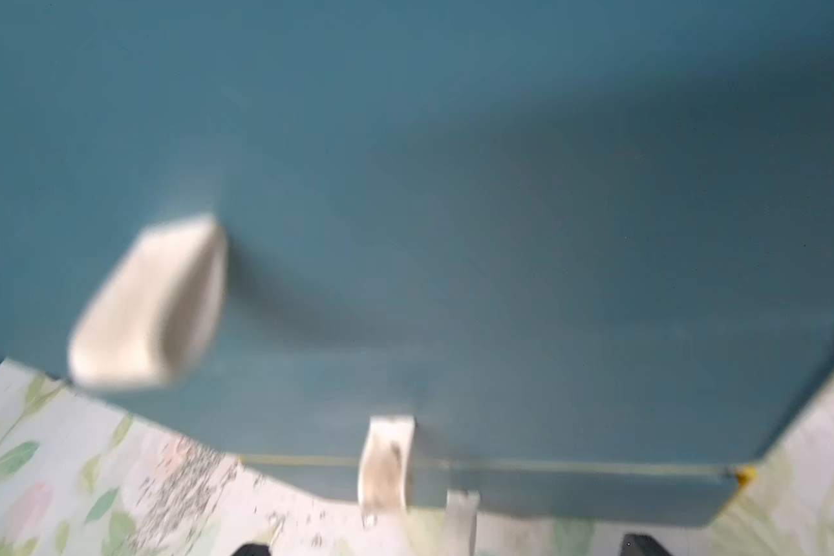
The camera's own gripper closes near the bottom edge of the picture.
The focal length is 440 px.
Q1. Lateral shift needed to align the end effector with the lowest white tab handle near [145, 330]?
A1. Left 1.3in.

